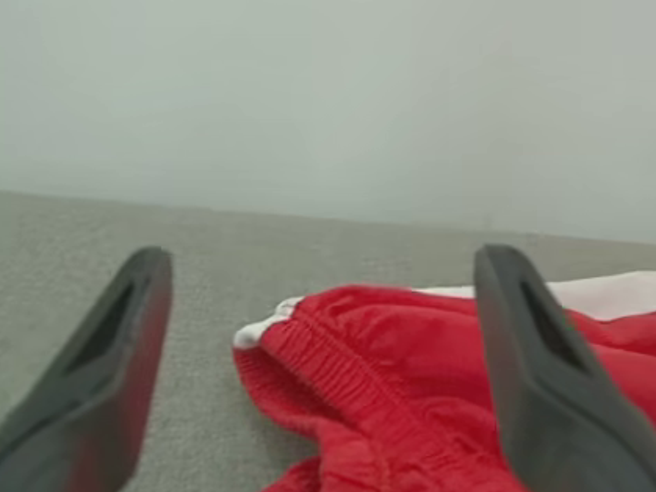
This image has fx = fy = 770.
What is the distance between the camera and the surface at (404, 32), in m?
0.488m.
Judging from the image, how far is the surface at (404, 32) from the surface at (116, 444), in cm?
44.1cm.
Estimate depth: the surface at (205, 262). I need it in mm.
329mm.
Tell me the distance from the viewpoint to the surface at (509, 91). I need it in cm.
51.3cm.
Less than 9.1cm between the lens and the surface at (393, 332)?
No.
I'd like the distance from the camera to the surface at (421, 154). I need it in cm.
53.0cm.
